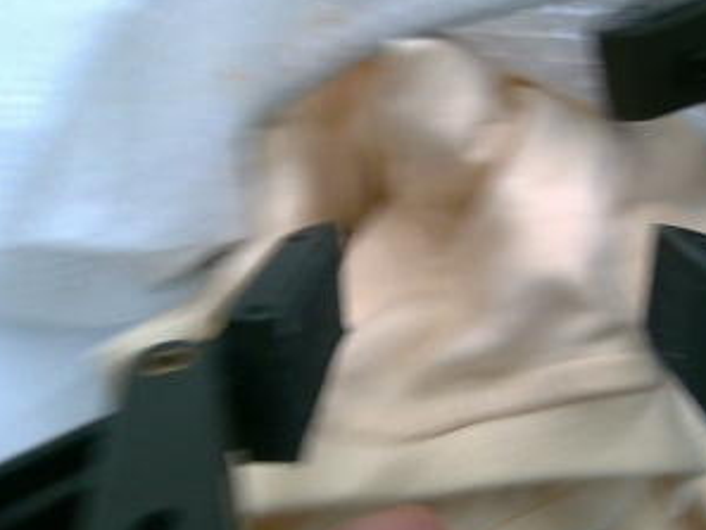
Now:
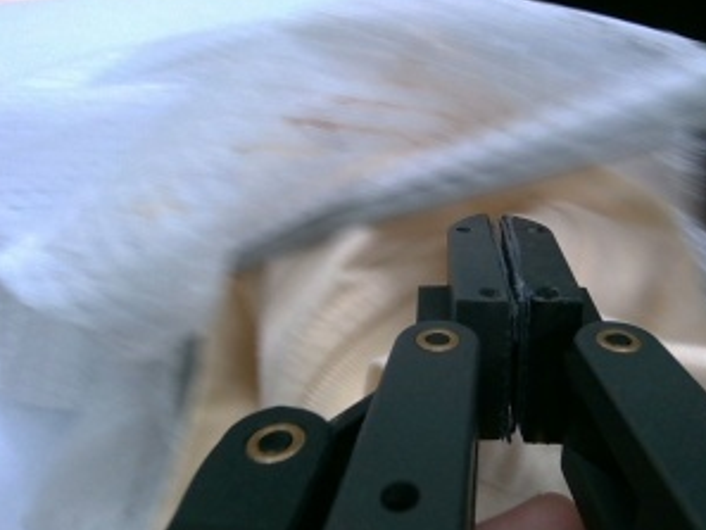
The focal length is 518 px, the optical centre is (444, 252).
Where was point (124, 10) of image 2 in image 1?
out of view
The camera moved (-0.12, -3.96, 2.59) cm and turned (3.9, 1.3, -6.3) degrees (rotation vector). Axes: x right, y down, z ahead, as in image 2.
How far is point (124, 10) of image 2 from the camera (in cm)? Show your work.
Same point in image 1: out of view, so can't triangulate
Estimated depth ≈ 30.3 cm
